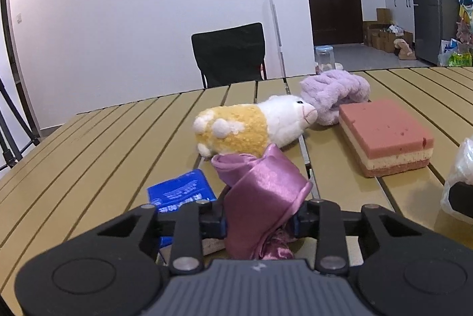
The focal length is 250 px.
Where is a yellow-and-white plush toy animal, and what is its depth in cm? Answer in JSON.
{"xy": [252, 126], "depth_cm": 22.9}
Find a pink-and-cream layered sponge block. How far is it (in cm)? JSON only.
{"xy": [386, 136], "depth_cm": 20.3}
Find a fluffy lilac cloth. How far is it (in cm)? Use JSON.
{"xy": [336, 96], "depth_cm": 27.3}
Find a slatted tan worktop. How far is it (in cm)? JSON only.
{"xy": [94, 146], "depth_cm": 36.0}
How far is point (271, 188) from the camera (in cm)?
9.9
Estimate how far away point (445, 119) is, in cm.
27.2
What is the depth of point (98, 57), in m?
1.592
